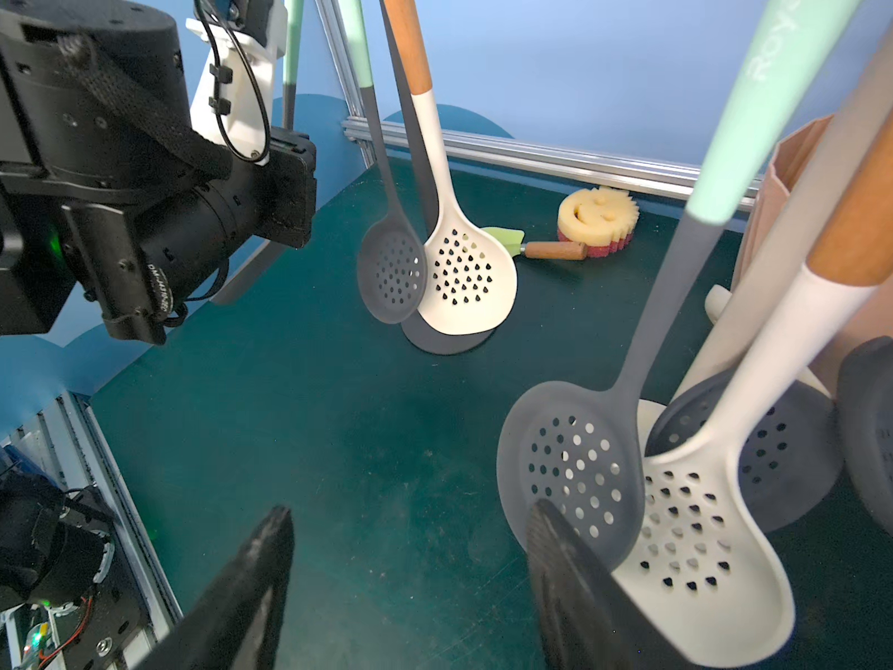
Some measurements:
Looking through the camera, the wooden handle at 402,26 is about 24 centimetres away.
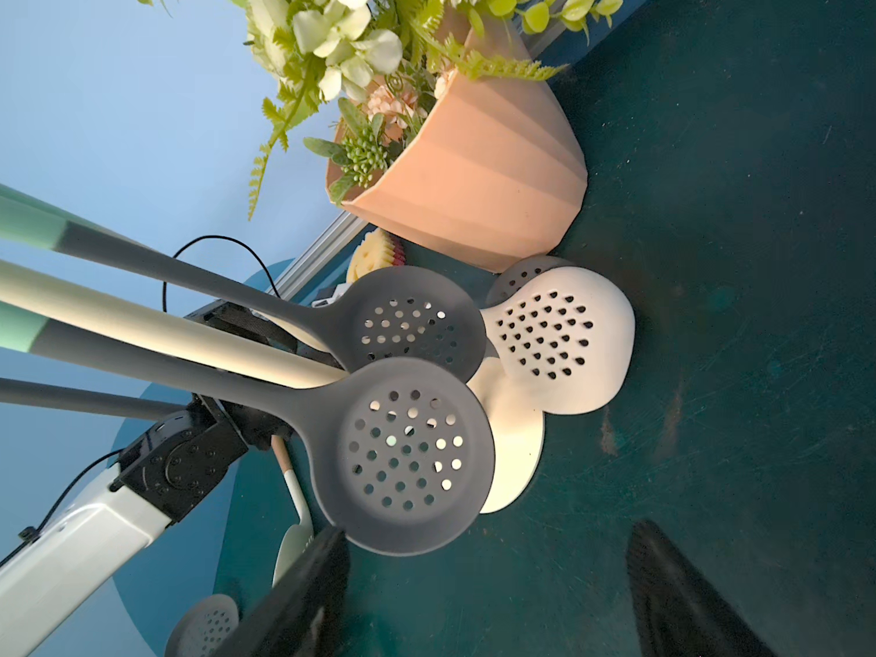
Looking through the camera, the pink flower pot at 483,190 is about 30 centimetres away.
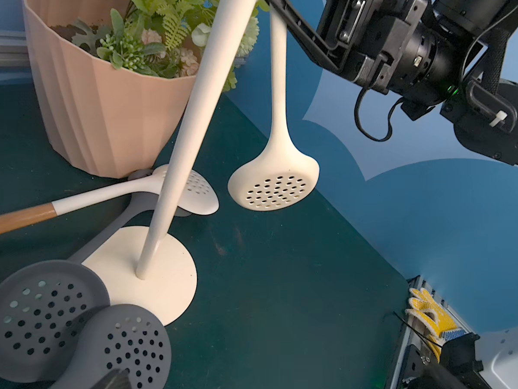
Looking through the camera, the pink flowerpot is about 34 centimetres away.
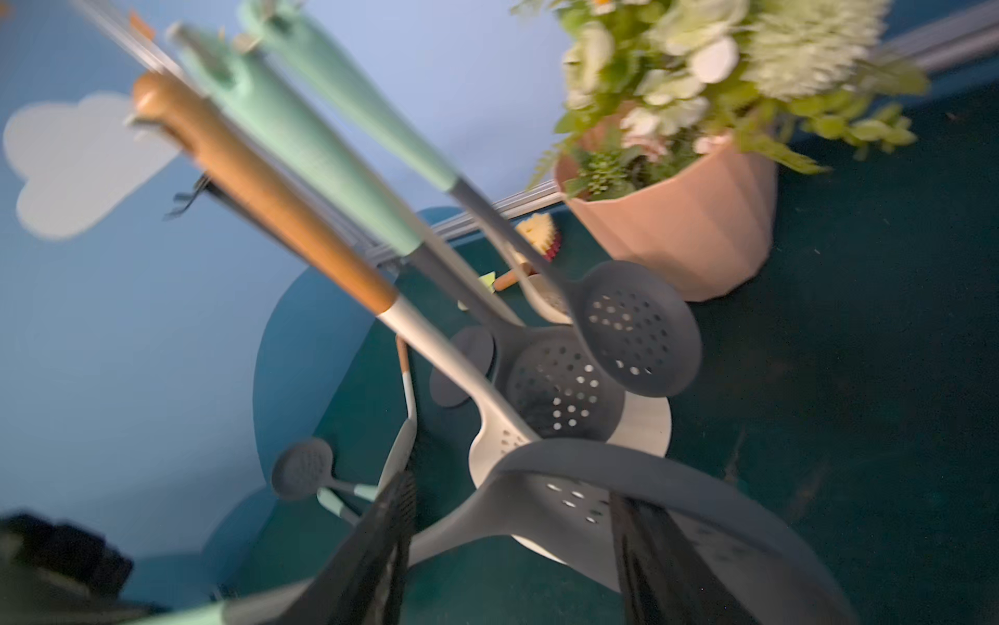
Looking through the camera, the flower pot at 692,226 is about 31 centimetres away.
